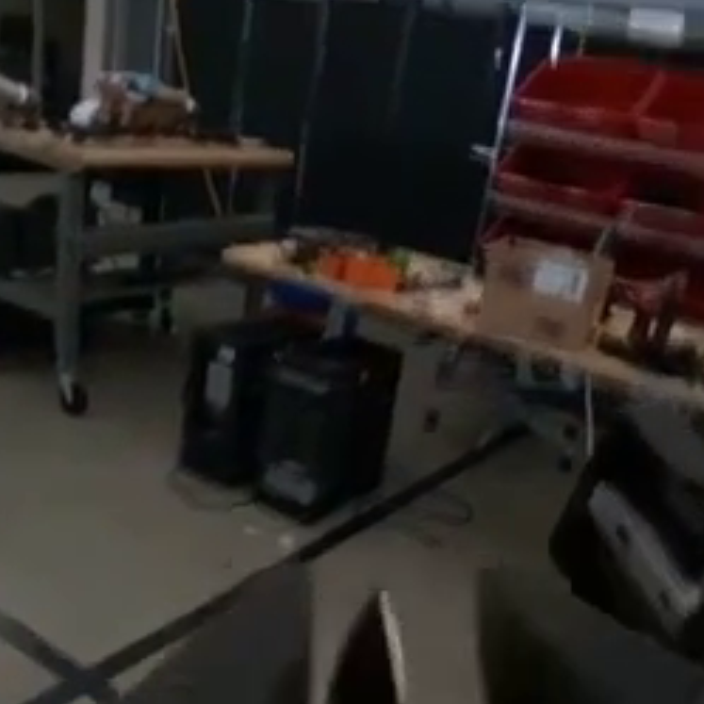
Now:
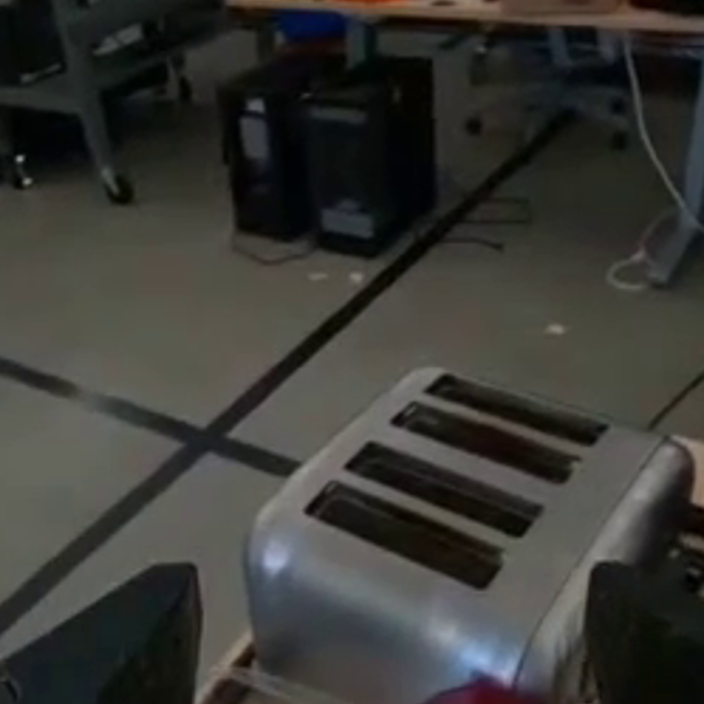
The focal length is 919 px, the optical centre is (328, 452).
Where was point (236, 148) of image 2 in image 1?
[198, 388]
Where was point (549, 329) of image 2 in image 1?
[464, 639]
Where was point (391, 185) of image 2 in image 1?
[340, 457]
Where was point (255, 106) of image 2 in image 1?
[226, 354]
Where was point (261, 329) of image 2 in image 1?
[176, 572]
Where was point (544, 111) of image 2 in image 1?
[500, 421]
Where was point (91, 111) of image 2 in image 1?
[68, 319]
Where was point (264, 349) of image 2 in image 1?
[174, 593]
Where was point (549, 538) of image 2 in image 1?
out of view
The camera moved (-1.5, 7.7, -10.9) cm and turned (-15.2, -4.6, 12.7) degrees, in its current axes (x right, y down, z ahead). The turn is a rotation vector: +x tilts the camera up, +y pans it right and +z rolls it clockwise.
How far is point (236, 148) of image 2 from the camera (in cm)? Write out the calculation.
Match in image 1: (198, 388)
Lens distortion: small
Without the rotation = (198, 388) rotated by (15.2, 4.6, -12.7) degrees = (229, 160)
Shift in y = 160 - 148 = 12 px
Pixels from centre = 160 - 452 = -292 px
Depth = (focal length * move down - pixels from centre * move ahead) / shift = (919 * 7.7 - (-292) * (-10.9)) / 12 = (7076.3 - 3182.8) / 12 = 3893.5 / 12 = 324.5 cm
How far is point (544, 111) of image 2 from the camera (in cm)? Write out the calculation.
Match in image 1: (500, 421)
Lens distortion: small
Without the rotation = (500, 421) rotated by (15.2, 4.6, -12.7) degrees = (548, 118)
Shift in y = 118 - 111 = 7 px, too small to triangulate
Depth ~ 412.2 cm
